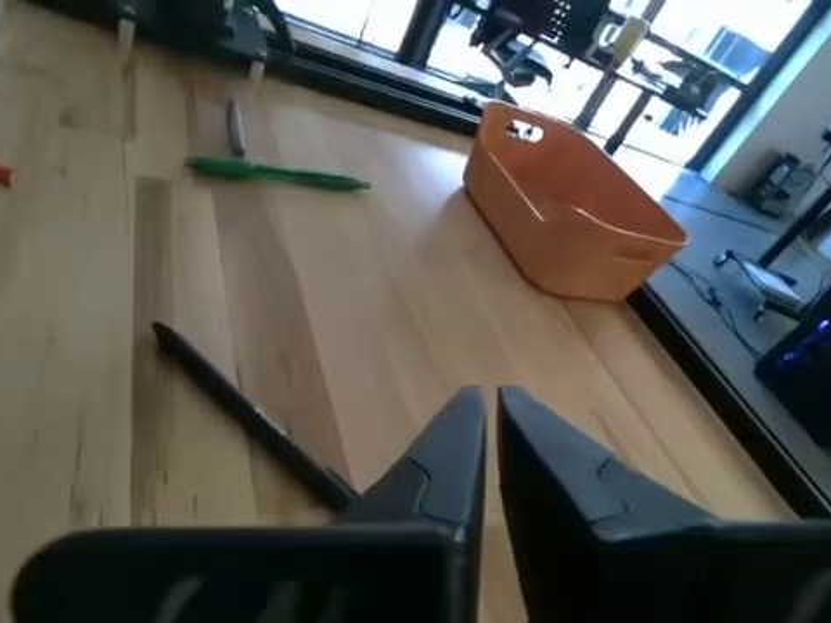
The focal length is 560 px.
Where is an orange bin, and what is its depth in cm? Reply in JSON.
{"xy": [589, 234], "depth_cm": 41.5}
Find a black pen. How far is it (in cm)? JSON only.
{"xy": [326, 485], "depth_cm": 23.4}
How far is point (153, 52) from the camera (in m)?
0.465
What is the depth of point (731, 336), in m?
2.896
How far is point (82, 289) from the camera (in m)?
0.258
